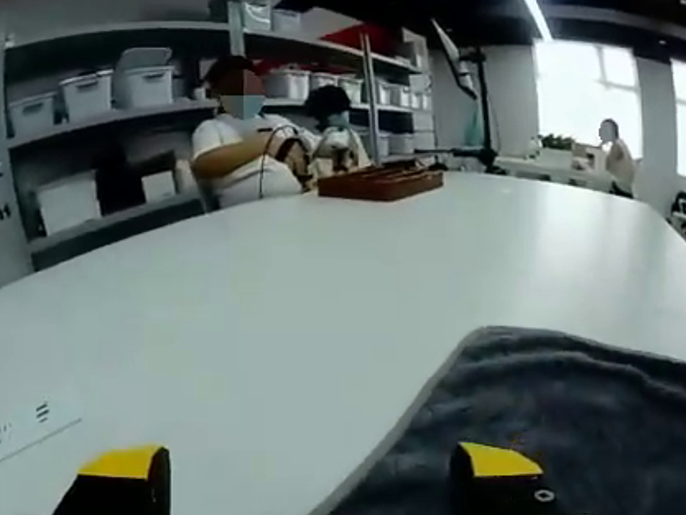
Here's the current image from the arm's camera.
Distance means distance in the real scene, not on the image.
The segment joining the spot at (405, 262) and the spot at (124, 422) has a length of thirty-seven centimetres.
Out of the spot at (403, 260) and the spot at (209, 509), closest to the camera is the spot at (209, 509).
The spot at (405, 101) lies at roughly three hundred sixty-eight centimetres from the camera.
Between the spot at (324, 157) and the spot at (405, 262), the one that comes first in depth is the spot at (405, 262).
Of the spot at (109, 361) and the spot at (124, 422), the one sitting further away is the spot at (109, 361).
